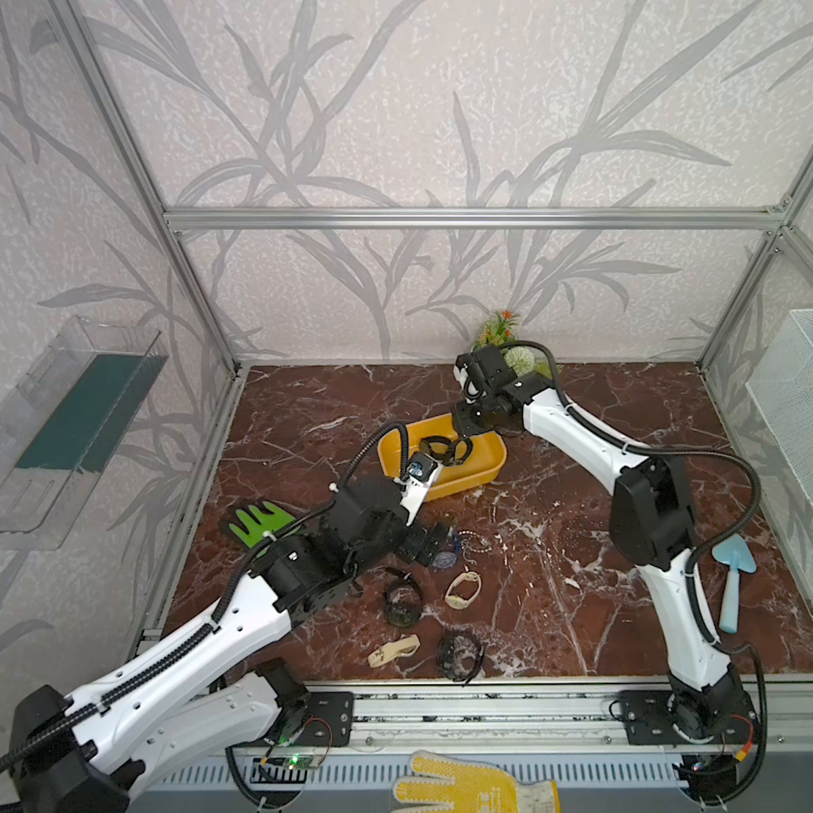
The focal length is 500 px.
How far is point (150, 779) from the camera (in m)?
0.487
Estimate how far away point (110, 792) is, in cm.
41.1
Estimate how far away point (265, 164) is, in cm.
90.2
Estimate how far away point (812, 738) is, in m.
0.739
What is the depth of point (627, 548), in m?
0.605
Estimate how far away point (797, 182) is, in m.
0.911
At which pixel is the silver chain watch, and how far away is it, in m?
(476, 543), 0.926 m
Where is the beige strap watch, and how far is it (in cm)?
(466, 585), 88.3 cm
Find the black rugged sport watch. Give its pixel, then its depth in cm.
(460, 656), 81.1 cm
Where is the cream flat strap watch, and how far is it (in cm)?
(385, 655), 78.2 cm
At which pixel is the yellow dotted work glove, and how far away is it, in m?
(456, 782), 0.698 m
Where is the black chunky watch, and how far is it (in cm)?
(402, 597), 87.3 cm
